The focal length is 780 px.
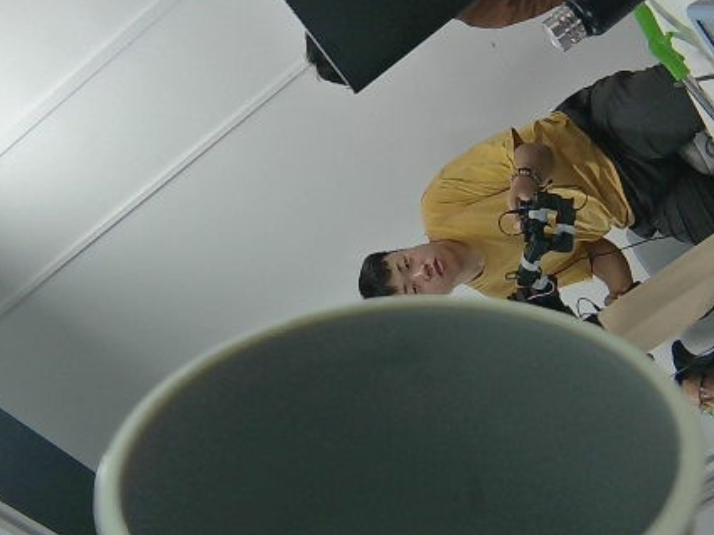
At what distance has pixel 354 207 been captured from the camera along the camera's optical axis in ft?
9.305

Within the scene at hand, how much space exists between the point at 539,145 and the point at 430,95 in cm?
78.0

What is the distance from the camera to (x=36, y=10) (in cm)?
238.9

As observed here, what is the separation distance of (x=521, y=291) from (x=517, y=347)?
5.160ft

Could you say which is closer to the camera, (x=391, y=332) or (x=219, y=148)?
(x=391, y=332)

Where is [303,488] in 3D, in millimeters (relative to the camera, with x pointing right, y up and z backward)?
(-10, -41, -146)

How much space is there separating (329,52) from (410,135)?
6.830 feet

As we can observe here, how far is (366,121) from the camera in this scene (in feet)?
8.848

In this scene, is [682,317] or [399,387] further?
[682,317]

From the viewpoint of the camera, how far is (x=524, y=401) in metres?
0.137

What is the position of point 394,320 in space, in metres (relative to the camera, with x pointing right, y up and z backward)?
(0.007, -0.010, -0.141)

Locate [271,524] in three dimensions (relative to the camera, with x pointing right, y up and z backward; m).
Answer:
(-0.016, -0.047, -0.144)

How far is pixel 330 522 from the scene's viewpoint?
5.89 inches

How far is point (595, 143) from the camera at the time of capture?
1965 mm

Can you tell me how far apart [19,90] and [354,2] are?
7.030 feet

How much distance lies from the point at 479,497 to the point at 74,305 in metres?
2.918

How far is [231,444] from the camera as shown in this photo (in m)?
0.135

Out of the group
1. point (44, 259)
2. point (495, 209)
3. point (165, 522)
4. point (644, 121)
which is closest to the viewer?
point (165, 522)

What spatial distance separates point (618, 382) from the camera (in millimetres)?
123

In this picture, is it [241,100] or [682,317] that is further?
[241,100]

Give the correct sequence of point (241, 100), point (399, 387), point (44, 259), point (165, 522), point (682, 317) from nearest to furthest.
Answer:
point (165, 522)
point (399, 387)
point (682, 317)
point (241, 100)
point (44, 259)

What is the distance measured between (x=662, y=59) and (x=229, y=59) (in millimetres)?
1596

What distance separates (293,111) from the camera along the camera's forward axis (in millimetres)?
2649
